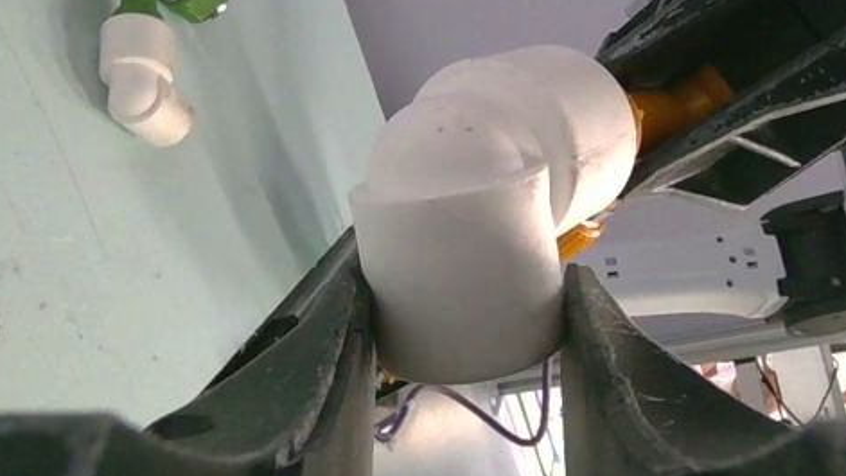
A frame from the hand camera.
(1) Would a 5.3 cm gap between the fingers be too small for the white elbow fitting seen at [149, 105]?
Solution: no
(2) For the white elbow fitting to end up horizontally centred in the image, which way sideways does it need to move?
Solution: right
